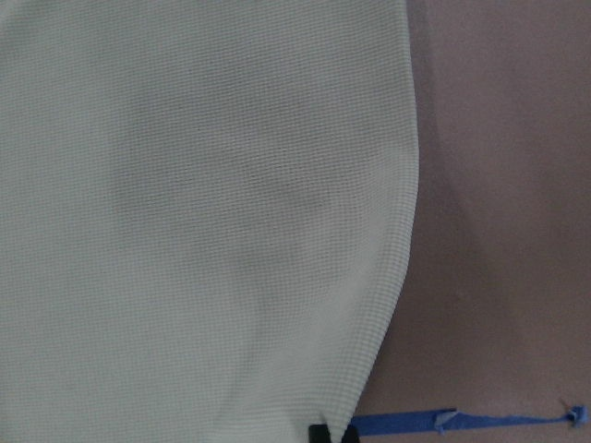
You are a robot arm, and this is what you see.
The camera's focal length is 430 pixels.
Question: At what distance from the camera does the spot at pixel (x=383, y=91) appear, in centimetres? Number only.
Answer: 21.2

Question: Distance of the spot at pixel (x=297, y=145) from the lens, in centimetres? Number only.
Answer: 21.8

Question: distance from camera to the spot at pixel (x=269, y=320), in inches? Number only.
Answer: 8.6

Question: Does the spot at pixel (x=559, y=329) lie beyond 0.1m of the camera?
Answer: yes

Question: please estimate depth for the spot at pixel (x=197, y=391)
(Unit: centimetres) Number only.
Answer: 22.2

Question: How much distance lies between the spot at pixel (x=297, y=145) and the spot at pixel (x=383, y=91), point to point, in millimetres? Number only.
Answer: 50

